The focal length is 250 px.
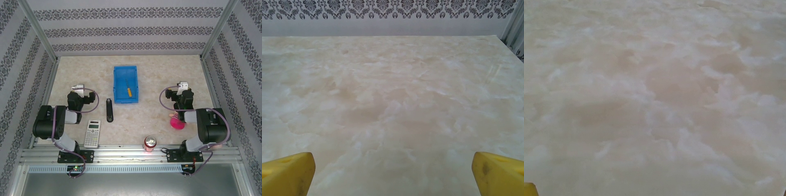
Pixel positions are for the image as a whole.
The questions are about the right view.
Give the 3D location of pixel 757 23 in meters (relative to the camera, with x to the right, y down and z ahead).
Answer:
(0.139, -0.100, 0.333)

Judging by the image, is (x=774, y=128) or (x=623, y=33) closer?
(x=774, y=128)

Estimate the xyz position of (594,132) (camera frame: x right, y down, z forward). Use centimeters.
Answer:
(-4.9, 2.8, 19.8)

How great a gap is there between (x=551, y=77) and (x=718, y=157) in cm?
17.5

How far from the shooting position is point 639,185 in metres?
0.167

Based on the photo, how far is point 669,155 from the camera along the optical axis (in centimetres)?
18.5

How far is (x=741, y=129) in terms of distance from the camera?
0.669ft

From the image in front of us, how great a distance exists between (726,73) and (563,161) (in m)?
0.178

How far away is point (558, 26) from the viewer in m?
0.313

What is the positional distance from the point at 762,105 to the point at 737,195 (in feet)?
0.316

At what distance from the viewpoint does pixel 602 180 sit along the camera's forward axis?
6.66 inches

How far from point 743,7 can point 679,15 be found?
0.340 feet

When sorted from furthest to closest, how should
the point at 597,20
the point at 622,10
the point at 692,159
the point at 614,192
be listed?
1. the point at 622,10
2. the point at 597,20
3. the point at 692,159
4. the point at 614,192

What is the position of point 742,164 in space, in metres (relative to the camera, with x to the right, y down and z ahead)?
(0.066, 0.050, 0.181)

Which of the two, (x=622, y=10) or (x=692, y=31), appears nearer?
(x=692, y=31)

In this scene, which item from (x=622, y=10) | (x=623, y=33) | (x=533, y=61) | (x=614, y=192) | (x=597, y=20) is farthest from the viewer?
(x=622, y=10)

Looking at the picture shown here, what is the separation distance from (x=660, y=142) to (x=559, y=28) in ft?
0.684

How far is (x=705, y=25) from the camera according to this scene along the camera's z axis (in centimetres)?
32.5

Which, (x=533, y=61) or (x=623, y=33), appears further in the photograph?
(x=623, y=33)

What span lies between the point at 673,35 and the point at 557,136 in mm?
184

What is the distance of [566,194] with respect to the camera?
6.34 inches

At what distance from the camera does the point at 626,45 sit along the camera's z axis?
0.940 feet

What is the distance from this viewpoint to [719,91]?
0.236 meters
